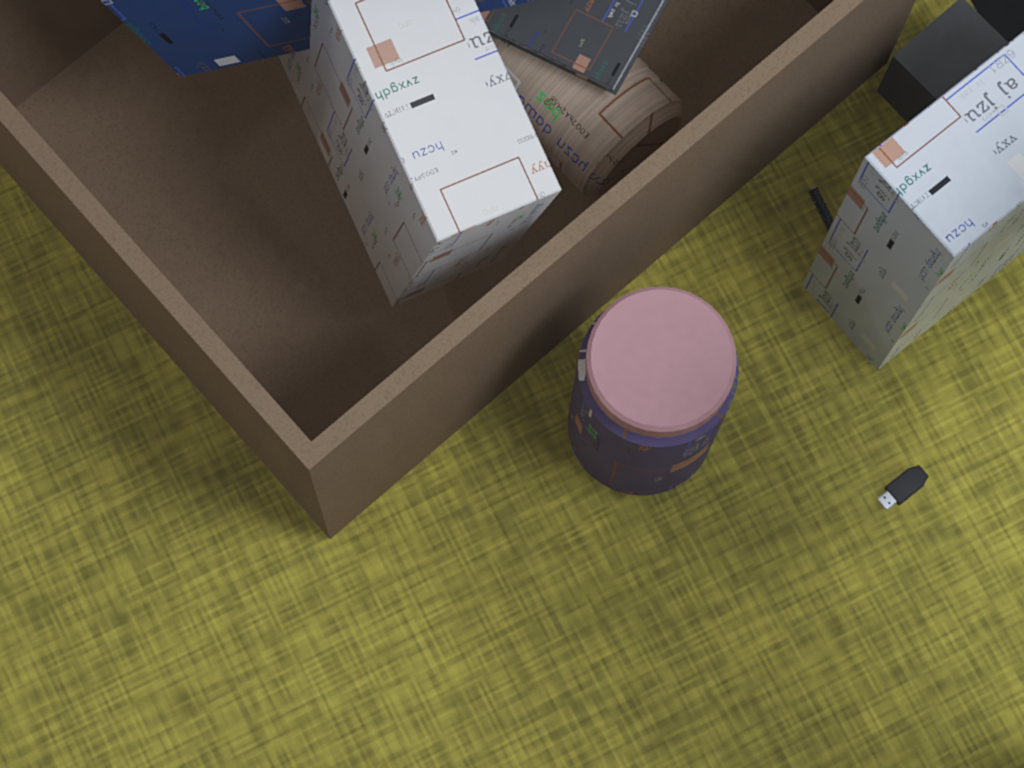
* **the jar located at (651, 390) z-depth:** 1.082 meters
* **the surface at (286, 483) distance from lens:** 1.183 meters
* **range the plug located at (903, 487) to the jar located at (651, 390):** 0.196 meters
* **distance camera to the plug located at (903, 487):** 1.211 meters
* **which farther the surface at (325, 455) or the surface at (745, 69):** the surface at (745, 69)
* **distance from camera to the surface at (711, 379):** 1.084 meters
